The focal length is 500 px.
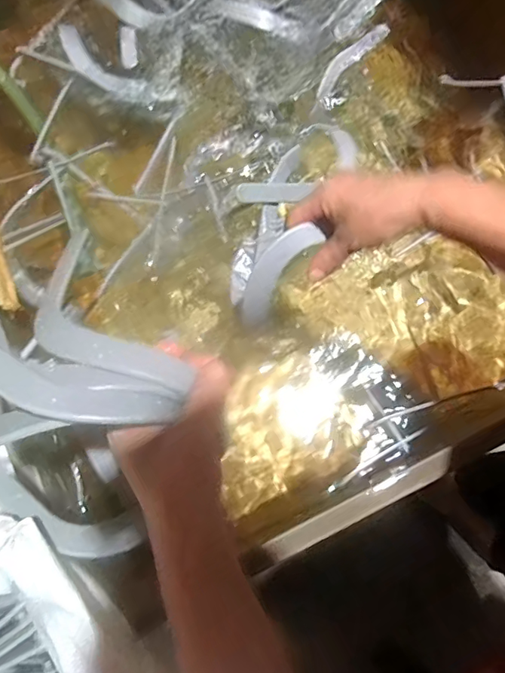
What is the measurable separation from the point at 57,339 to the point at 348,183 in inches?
10.00

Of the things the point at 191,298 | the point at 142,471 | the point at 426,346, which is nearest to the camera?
the point at 142,471

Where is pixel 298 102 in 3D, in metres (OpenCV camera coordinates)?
(0.061, -0.310, 0.650)

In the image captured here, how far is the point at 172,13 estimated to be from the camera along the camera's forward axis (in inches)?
26.28

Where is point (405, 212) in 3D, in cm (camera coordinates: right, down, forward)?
(11.5, -9.3, 37.3)

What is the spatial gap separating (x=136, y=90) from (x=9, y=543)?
57.1cm

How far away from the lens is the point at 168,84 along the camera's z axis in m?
0.65

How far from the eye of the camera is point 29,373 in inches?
11.11

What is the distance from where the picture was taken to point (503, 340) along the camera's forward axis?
2.324 feet

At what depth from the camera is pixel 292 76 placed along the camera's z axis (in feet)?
2.11

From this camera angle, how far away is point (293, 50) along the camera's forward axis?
673 mm

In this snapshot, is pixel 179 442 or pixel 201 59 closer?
pixel 179 442

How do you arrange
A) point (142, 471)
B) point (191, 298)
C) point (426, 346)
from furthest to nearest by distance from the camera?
point (426, 346) > point (191, 298) > point (142, 471)

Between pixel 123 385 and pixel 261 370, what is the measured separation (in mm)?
406

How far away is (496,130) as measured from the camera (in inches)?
27.35

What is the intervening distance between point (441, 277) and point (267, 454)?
0.36 meters

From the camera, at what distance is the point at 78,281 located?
69.2 cm

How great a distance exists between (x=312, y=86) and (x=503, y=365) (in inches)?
18.46

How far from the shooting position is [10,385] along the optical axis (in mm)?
273

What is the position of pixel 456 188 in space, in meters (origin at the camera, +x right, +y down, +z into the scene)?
(0.145, -0.106, 0.354)

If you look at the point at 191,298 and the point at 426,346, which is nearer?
the point at 191,298

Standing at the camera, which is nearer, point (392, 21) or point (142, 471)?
point (142, 471)

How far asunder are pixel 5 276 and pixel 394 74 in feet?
1.84
